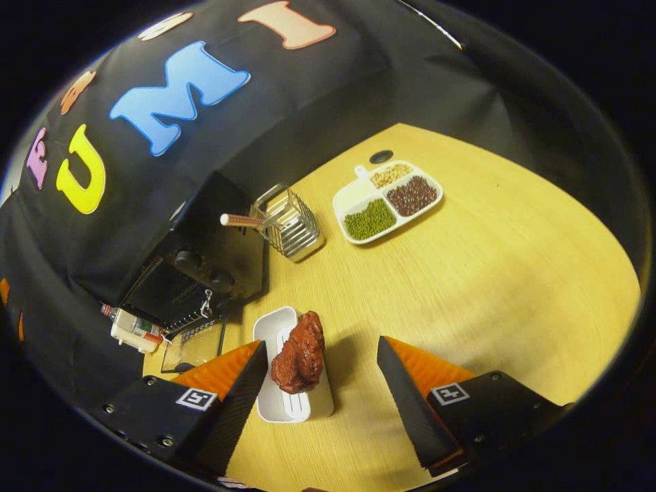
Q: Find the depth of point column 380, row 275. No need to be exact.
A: Close to 10in.
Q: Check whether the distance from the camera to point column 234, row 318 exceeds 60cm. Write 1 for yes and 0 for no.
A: 0
